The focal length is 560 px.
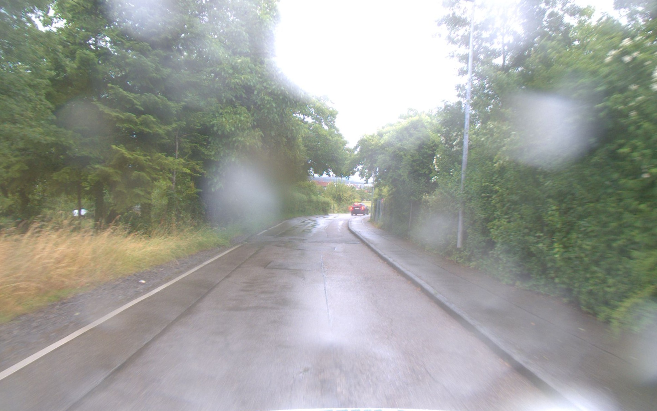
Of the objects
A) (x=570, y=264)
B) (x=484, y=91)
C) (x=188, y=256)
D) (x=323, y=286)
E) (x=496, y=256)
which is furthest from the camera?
(x=188, y=256)

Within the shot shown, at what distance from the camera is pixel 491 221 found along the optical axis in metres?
11.9

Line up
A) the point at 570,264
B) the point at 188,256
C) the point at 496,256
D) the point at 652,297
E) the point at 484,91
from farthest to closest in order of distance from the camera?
the point at 188,256
the point at 484,91
the point at 496,256
the point at 570,264
the point at 652,297

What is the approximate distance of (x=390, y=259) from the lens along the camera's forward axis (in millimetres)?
14759

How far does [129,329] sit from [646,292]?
589 centimetres

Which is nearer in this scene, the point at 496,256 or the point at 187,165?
the point at 496,256

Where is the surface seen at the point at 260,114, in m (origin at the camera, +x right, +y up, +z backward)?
(-2.66, 3.38, -21.66)

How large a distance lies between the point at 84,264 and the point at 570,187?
26.4ft

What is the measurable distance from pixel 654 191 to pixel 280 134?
15474 mm

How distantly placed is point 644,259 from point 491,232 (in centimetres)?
580

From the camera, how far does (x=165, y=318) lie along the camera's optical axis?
734 centimetres

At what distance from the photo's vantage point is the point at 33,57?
1292cm

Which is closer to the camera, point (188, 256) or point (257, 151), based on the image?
point (188, 256)

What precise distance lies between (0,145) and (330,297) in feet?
22.9

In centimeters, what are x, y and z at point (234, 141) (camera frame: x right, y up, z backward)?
(-311, 204, -1850)

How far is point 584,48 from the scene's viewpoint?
710cm

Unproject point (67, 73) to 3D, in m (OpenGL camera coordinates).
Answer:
(-7.57, 3.65, -16.23)

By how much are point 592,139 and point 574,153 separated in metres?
0.29

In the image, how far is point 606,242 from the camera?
6980 millimetres

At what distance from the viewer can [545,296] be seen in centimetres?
868

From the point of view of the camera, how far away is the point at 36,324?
6973mm

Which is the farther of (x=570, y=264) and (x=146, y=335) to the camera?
(x=570, y=264)

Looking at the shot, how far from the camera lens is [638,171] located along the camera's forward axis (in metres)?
6.73
